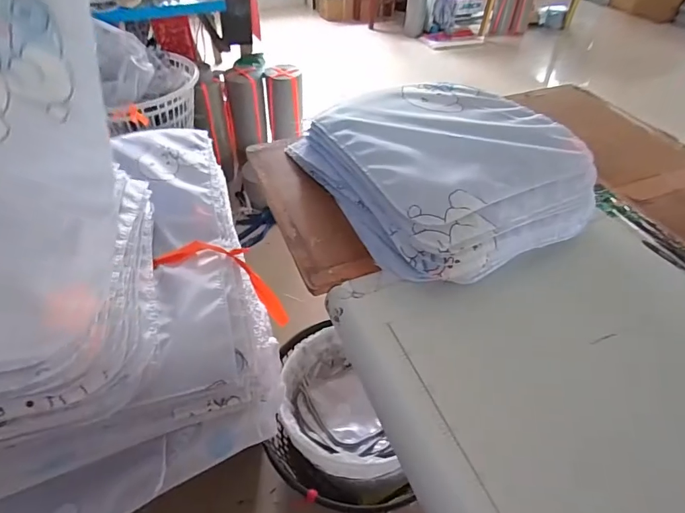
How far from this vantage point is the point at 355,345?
0.547m

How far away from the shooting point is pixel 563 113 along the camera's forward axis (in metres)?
0.977

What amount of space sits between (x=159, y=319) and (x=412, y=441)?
0.422 meters

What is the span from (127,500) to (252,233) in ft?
3.988

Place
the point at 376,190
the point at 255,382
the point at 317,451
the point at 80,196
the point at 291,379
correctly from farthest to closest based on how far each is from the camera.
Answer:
the point at 291,379 → the point at 317,451 → the point at 255,382 → the point at 376,190 → the point at 80,196

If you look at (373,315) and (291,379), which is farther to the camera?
(291,379)

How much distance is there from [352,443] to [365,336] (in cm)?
59.9

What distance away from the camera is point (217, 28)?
6.774 ft

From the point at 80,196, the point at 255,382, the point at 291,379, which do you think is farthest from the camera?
the point at 291,379

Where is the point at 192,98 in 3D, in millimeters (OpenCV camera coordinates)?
(-530, -558, 1474)

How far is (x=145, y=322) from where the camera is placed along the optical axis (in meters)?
0.572

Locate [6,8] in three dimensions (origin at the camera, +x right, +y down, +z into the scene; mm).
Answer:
(-305, -225, 379)

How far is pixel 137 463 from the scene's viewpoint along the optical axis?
0.685m

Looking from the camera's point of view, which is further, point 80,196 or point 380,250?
point 380,250

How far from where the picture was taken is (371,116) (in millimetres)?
706

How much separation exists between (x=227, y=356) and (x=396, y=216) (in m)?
0.322

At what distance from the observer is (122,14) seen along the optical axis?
5.151 ft

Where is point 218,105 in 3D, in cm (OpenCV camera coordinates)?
(-53.9, -65.7, 181.7)

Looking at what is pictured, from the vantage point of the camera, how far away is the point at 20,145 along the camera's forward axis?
16.49 inches

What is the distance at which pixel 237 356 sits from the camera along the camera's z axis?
63.0cm

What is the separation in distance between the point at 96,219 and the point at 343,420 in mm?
858

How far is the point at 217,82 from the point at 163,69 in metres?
0.273

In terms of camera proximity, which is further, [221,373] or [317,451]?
[317,451]
